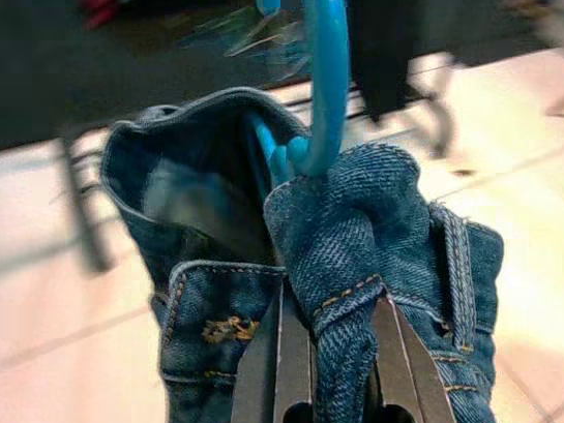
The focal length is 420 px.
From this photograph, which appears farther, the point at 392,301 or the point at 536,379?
the point at 536,379

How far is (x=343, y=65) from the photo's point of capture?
73mm

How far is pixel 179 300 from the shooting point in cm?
11.8

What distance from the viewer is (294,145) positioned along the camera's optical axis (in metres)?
0.10

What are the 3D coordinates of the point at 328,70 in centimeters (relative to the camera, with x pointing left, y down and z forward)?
(-0.8, -2.4, 7.3)

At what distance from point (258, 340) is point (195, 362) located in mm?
47

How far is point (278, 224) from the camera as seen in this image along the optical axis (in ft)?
0.30

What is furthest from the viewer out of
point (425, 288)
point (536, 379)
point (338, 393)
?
point (536, 379)

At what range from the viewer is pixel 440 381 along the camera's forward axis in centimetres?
7.1

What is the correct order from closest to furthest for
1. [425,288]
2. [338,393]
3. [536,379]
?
[338,393] < [425,288] < [536,379]

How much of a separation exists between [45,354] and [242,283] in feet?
2.91

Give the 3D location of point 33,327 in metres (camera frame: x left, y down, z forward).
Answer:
(0.503, 0.235, 0.869)

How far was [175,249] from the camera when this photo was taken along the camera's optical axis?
0.17 metres

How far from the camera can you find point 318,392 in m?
0.07

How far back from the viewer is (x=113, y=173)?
16.7 cm

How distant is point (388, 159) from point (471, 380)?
0.06 m

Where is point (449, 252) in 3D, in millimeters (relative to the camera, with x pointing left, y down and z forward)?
(-48, 12, 118)

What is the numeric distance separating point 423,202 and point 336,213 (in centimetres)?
4.2

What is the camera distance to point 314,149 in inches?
3.42

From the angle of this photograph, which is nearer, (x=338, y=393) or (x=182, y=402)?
(x=338, y=393)

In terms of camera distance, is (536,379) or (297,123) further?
(536,379)
